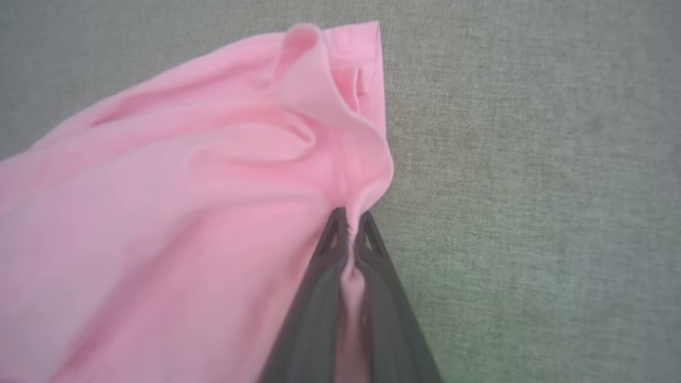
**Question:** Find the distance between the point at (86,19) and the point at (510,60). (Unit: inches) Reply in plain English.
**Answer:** Estimated: 11.1 inches.

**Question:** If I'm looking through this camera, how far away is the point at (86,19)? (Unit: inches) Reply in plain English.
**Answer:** Roughly 7.2 inches from the viewpoint.

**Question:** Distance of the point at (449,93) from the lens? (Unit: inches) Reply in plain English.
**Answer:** I'd say 4.8 inches.

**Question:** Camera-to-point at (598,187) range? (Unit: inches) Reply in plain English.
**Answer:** 4.2 inches.

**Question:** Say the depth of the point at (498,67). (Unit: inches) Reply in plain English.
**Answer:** Approximately 4.8 inches.

